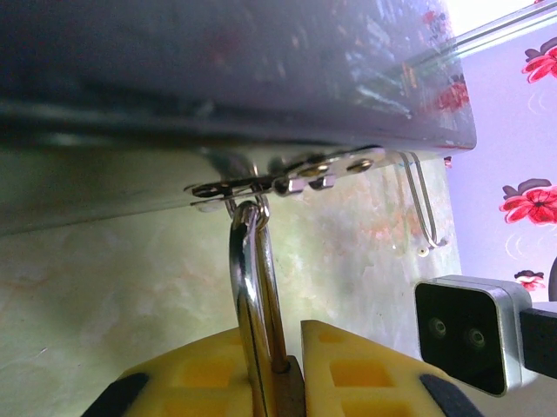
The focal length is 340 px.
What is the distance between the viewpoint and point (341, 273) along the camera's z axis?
22.6 cm

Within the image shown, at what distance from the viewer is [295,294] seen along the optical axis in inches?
7.06

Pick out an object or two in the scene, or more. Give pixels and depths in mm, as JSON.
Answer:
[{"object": "metal clasp", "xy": [287, 178], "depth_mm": 71}]

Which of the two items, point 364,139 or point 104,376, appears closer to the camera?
point 364,139

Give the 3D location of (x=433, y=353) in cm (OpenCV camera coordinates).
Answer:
(7.2, 6.8, 15.8)

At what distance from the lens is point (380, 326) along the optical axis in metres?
0.27

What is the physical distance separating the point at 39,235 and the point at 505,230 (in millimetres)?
728

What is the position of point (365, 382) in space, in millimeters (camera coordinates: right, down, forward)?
(18, 36, 69)

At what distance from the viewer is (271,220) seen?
17.5cm

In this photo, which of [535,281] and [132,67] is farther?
[535,281]

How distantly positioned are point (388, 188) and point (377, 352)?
0.942 ft

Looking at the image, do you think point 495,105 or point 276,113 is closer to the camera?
point 276,113

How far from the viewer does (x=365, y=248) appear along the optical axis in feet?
0.88

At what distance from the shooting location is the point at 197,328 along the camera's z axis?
0.412 feet

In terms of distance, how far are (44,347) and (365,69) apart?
0.334ft

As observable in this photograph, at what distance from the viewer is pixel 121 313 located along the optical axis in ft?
0.34

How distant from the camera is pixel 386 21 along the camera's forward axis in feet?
0.27

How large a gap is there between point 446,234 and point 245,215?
55.3 centimetres
